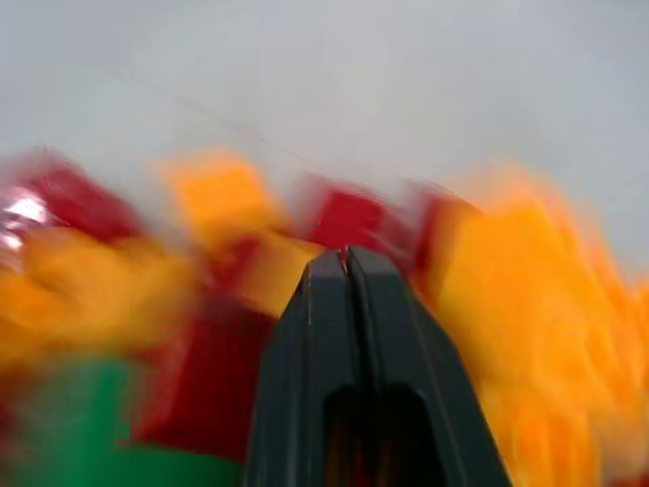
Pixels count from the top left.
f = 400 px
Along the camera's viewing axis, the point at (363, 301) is 0.068 m out.
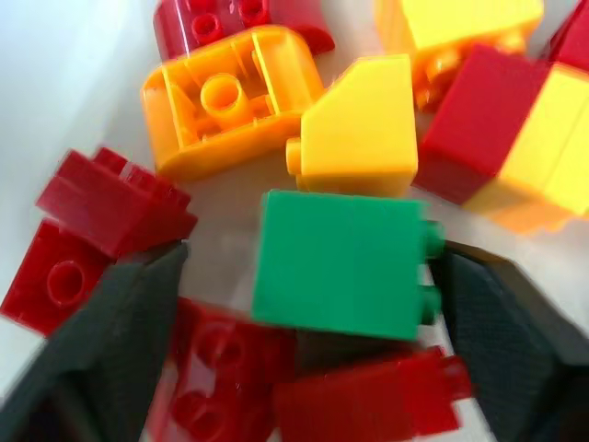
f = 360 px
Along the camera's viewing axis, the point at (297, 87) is 0.104 m out.
